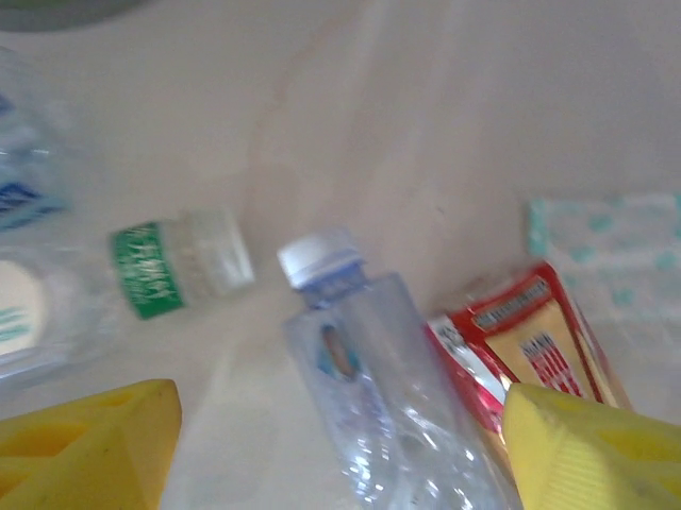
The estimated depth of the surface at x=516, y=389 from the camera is 9.0 centimetres.
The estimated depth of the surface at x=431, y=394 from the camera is 16.0 centimetres.
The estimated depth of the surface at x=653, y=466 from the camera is 6.1 centimetres.
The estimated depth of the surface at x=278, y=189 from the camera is 21.2 centimetres.
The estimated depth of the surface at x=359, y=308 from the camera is 16.1 centimetres.
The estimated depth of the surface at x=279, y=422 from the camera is 19.3 centimetres.
